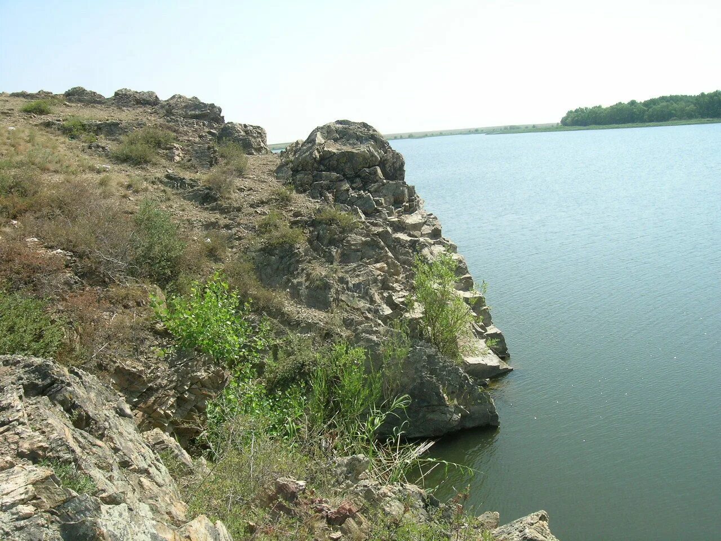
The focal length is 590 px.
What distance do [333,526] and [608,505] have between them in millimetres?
5481

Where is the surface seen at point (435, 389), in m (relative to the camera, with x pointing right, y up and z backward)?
(1.55, -2.45, -12.20)

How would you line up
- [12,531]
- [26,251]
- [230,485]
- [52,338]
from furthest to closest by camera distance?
1. [26,251]
2. [52,338]
3. [230,485]
4. [12,531]

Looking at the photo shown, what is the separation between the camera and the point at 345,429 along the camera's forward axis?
35.3ft

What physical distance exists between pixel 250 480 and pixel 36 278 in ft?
19.1

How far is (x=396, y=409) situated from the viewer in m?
12.2

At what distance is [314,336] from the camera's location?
12703mm

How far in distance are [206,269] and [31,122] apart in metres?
10.2

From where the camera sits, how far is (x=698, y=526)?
9.26 m

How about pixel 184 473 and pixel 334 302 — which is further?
pixel 334 302

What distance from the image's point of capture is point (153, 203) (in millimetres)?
14867

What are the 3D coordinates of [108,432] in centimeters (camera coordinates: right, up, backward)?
(-285, -184, -670)

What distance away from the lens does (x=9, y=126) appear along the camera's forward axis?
18266 millimetres

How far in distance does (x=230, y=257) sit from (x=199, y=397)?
479 cm

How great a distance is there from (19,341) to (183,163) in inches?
415

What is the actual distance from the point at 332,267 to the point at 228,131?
8.39m

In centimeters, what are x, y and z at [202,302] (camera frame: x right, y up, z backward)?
(-290, -58, -1084)

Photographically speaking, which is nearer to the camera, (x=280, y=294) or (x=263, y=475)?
(x=263, y=475)

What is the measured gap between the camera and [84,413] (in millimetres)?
6543

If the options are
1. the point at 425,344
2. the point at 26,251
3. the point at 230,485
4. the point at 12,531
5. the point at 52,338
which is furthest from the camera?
the point at 425,344

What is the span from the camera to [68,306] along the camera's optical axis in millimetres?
9977

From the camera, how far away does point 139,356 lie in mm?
9961

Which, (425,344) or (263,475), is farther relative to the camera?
(425,344)
